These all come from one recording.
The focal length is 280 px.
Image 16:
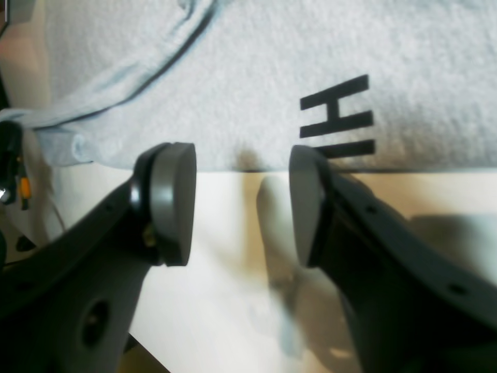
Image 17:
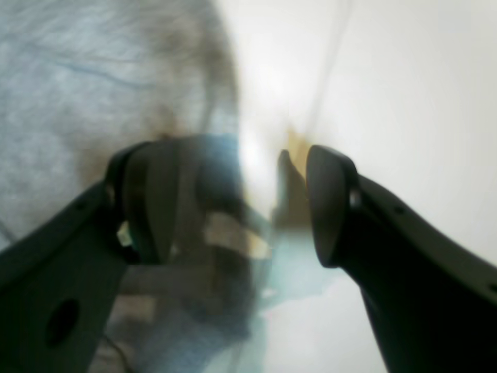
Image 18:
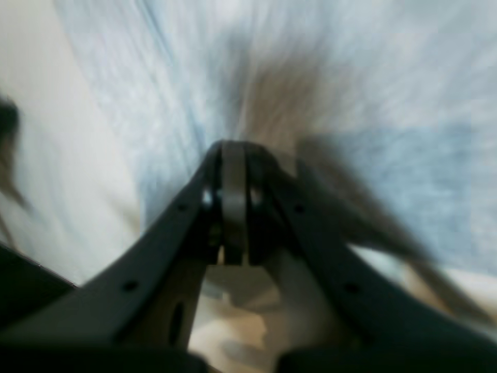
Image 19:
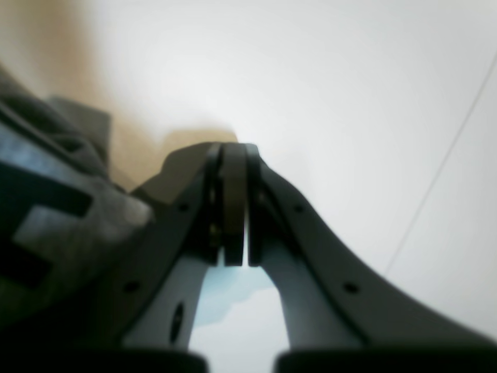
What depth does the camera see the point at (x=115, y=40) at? 3.5 inches
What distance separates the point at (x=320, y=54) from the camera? 4.7 inches
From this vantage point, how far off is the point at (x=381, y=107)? 5.5 inches
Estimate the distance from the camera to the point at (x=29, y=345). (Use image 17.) 2.2 inches
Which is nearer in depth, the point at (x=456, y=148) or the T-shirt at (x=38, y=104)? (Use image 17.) The T-shirt at (x=38, y=104)
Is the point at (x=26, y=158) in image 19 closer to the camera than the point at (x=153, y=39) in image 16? Yes
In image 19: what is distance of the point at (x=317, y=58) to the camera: 4.7 inches
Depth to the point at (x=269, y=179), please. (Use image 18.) 3.7 inches
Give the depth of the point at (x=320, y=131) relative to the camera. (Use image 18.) 4.2 inches
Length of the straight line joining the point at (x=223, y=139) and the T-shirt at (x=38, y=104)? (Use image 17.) 3.6 inches
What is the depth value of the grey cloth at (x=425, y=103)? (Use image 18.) 3.5 inches
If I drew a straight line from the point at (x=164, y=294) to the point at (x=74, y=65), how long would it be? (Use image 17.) 5.0 inches
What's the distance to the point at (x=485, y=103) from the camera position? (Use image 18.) 3.2 inches
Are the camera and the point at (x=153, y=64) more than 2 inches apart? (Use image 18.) Yes
